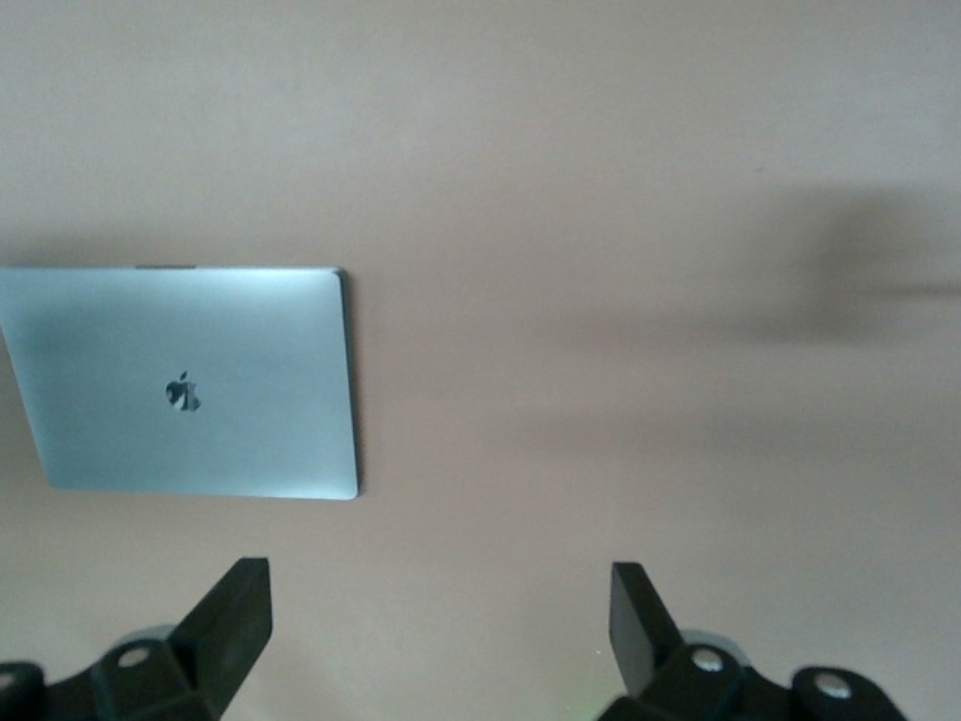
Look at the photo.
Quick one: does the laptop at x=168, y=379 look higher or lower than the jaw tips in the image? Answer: In the image, the laptop at x=168, y=379 appears higher than the jaw tips.
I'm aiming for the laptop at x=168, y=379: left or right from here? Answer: Confirmed: left.
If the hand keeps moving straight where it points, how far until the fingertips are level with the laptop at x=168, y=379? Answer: Estimated 351 mm.
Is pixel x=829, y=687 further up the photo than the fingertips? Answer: No.
